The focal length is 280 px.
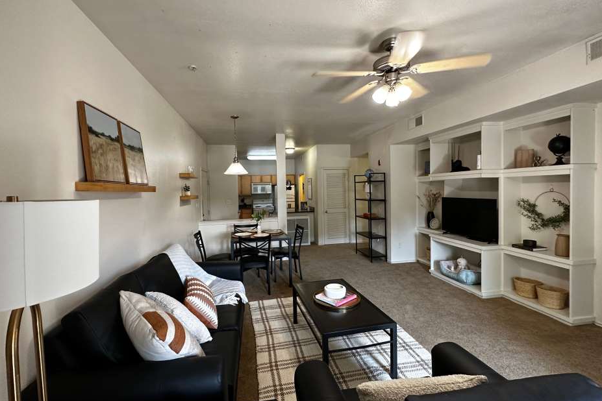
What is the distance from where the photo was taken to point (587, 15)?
1938 millimetres

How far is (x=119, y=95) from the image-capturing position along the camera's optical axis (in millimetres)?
2164

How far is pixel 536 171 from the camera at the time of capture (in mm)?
3212

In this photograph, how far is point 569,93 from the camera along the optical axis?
2507 millimetres

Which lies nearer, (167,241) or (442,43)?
(442,43)

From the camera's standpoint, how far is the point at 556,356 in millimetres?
2414

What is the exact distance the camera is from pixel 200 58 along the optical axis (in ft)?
7.64

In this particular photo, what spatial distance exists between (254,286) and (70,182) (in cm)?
301

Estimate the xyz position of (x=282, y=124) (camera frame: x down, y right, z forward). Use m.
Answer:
(-1.30, -0.32, 4.77)

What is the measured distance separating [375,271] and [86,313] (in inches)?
170

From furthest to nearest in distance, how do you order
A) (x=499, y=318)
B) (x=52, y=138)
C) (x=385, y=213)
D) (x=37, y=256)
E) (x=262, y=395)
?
1. (x=385, y=213)
2. (x=499, y=318)
3. (x=262, y=395)
4. (x=52, y=138)
5. (x=37, y=256)

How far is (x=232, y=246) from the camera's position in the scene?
4.20 meters

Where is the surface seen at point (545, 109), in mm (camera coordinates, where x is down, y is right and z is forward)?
(-972, 2607, 3079)

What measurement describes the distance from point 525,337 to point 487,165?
6.53 feet

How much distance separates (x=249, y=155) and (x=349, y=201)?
341cm

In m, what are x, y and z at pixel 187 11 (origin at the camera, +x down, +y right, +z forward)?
(-1.19, -0.72, 1.73)

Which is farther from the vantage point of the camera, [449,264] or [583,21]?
[449,264]

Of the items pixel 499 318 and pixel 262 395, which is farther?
pixel 499 318

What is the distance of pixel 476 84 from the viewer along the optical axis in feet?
10.4

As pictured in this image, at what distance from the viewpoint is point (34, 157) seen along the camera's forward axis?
1.29 metres

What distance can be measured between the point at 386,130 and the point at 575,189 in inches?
119

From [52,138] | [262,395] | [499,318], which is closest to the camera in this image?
[52,138]

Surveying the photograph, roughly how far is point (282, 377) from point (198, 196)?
3.68 m
